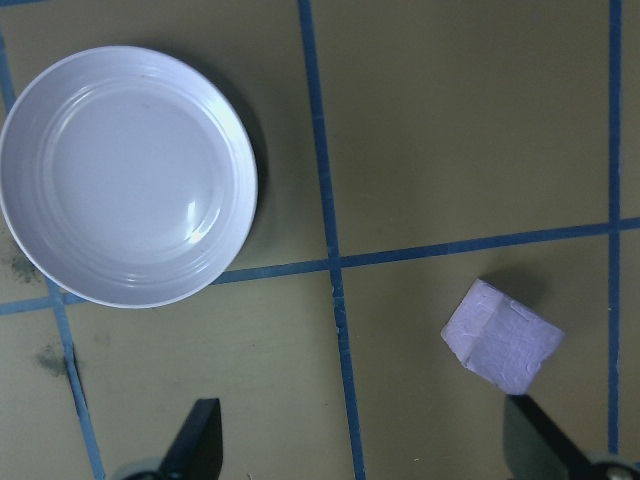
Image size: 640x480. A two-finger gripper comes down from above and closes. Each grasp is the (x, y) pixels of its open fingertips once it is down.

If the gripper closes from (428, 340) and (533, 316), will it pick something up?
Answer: No

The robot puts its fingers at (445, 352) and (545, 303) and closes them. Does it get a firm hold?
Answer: Yes

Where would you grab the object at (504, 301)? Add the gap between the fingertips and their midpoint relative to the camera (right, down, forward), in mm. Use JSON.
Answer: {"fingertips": [[471, 378], [528, 286]], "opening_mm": 89, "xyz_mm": [141, 78, 374]}

